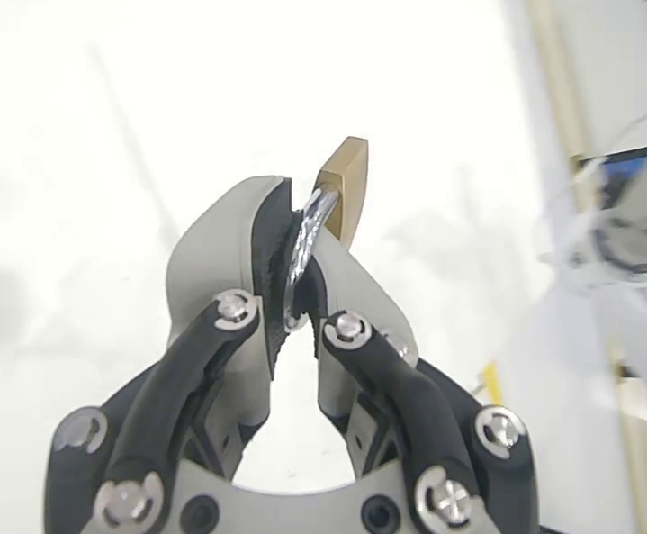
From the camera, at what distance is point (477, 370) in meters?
0.523

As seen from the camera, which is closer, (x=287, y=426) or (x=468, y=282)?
(x=287, y=426)

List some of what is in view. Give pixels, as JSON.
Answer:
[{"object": "lock", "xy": [347, 183]}]

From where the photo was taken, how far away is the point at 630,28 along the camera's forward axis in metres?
2.236

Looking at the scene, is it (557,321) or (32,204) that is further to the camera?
(557,321)

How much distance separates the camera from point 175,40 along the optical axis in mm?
249

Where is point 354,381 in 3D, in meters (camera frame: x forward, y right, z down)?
(0.088, 0.006, 0.022)

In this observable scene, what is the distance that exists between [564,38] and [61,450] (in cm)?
315.8

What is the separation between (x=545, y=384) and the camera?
2.377 metres

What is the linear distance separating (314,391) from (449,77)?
1.224ft

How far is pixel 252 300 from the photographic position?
3.70 inches

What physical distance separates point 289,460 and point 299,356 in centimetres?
7.4

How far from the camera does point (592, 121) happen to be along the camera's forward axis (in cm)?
258.1

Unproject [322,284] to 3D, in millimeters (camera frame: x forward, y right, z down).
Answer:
(105, 0, 4)

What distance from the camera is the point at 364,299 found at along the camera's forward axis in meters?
0.104

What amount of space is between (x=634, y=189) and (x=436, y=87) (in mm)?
243

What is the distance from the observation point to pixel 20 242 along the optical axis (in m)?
0.199

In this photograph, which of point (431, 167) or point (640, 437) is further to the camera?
point (640, 437)
